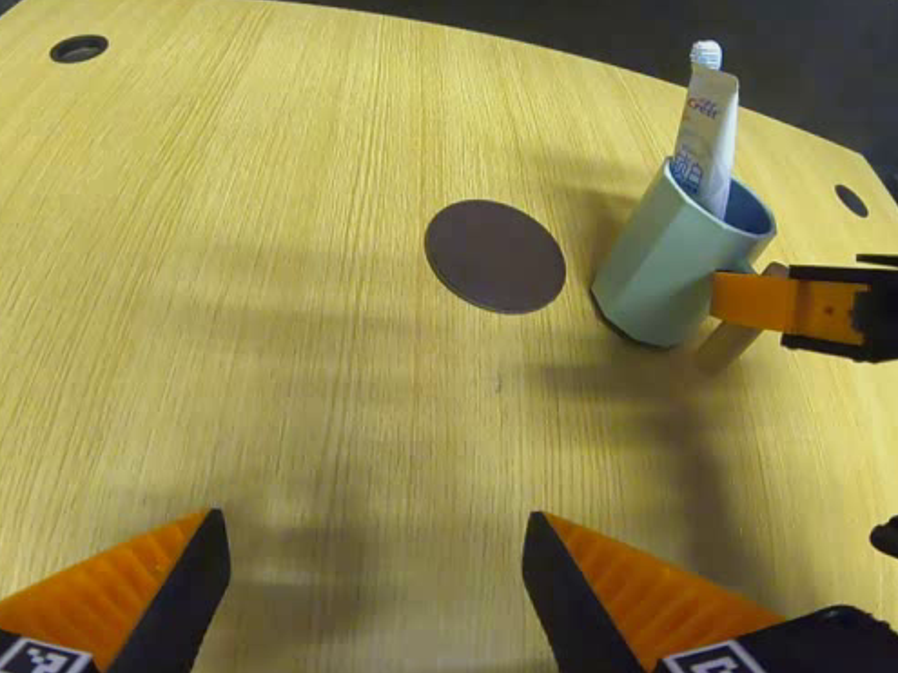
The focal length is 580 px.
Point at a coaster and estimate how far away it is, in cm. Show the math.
Location: (497, 256)
Opposite edges: (428, 224), (561, 290)
Apparent span = √((561 - 428)² + (290 - 224)²) = 148 px
Real span ≈ 8.8 cm
Depth = focal length × real span / apparent span = 580 × 8.8 / 148 = 34.5 cm
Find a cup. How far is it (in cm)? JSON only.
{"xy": [670, 258], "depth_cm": 26.1}
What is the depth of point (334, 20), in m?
0.482
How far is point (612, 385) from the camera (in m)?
0.282
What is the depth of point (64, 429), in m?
0.220
